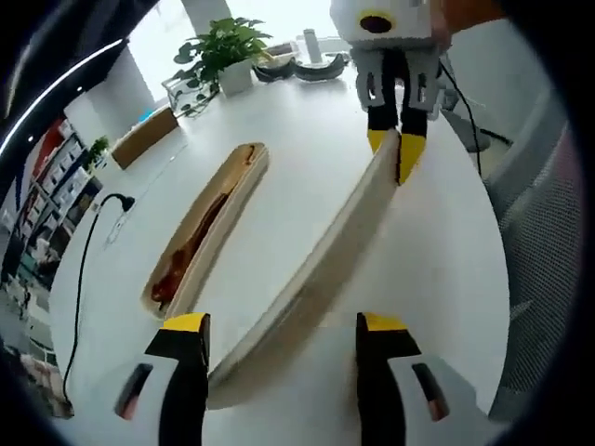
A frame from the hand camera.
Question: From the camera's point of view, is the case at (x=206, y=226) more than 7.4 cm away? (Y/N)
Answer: Y.

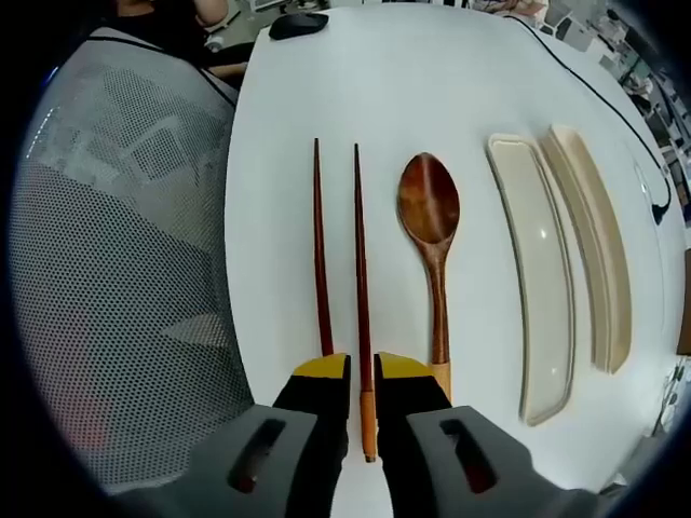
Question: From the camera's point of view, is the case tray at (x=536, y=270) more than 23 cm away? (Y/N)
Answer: N.

